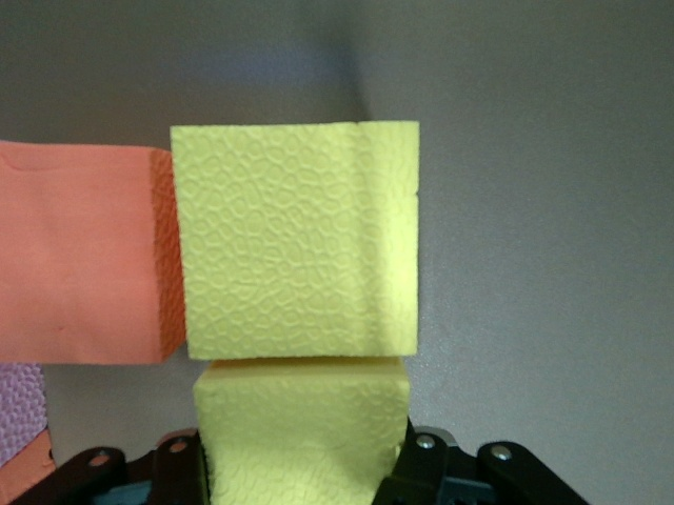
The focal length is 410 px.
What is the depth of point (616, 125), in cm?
16.1
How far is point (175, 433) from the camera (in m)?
0.119
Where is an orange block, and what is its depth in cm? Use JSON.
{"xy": [79, 254], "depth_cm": 10.4}
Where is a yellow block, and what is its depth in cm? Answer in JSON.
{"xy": [300, 426], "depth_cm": 11.0}
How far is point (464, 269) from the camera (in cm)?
16.9
